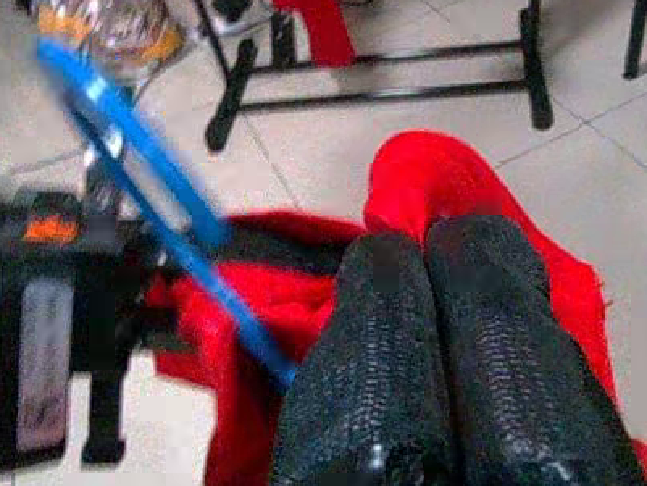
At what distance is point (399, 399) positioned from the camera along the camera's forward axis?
0.059 m

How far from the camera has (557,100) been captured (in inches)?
44.52

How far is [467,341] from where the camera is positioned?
0.066 metres

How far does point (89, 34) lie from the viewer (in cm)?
150.0

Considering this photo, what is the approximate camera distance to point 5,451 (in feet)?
0.389

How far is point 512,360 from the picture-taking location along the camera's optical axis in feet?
0.201

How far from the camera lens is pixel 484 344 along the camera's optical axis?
0.064m

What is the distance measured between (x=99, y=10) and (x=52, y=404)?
154.8 centimetres

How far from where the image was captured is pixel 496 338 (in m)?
0.064

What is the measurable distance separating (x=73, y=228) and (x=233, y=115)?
1.247 meters

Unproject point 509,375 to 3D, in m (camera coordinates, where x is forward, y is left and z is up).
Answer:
(0.060, -0.017, -0.012)

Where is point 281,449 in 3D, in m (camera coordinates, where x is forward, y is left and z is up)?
(0.063, 0.004, -0.019)

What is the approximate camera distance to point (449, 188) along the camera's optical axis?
11.0 centimetres

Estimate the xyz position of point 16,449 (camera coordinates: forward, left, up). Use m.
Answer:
(0.120, 0.053, -0.035)
